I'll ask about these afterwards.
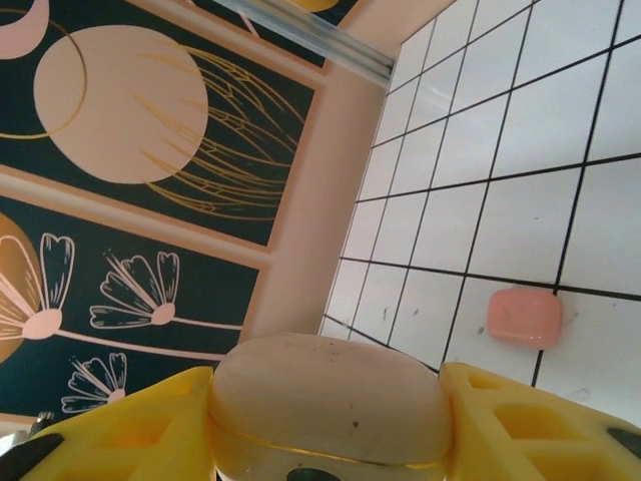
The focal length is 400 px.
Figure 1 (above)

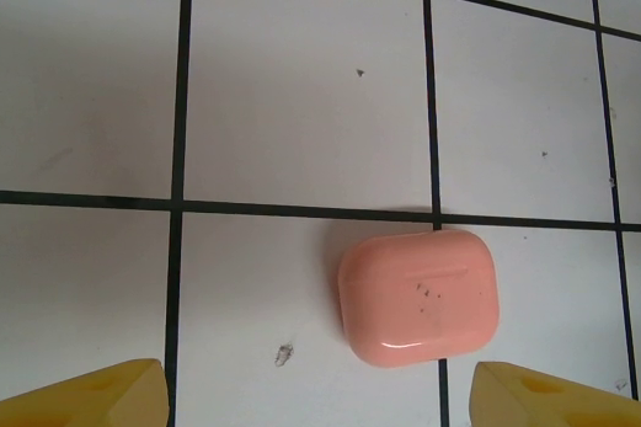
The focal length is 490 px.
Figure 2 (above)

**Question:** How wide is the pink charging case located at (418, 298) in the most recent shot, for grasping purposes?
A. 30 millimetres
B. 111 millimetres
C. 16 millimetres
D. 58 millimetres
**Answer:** D

